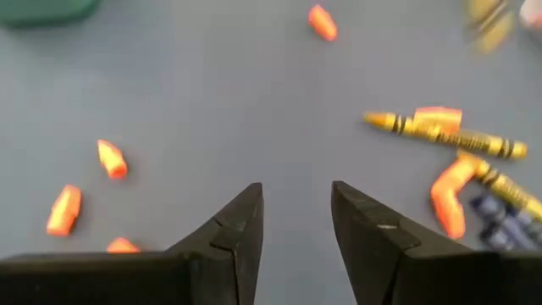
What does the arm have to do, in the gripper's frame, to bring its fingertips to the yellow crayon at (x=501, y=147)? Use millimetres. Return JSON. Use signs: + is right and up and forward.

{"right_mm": 125, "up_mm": 2, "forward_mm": 54}

